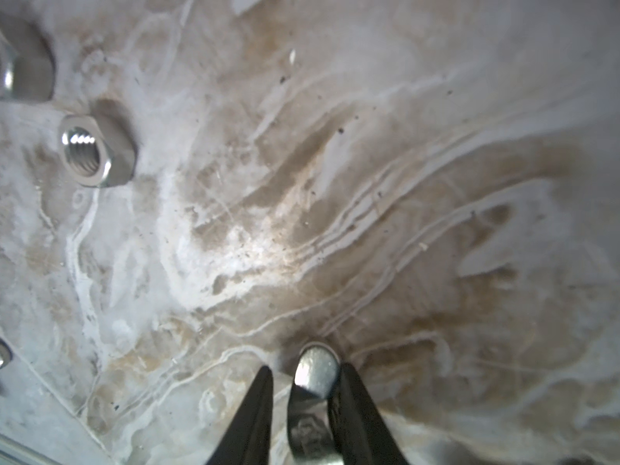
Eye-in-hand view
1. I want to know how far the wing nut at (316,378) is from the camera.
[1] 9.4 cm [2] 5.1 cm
[1]
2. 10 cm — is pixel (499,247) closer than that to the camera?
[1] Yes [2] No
[1]
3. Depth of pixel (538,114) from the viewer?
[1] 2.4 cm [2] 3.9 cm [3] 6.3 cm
[3]
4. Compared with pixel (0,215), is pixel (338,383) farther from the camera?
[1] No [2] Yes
[1]
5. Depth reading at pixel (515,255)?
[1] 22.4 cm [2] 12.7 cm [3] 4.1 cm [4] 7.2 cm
[4]
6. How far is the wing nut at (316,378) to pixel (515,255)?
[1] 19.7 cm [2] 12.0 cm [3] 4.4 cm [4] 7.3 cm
[4]
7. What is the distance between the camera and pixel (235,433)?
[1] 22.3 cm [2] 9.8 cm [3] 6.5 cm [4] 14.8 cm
[3]
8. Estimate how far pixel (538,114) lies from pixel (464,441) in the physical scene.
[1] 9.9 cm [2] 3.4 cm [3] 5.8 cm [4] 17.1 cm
[1]
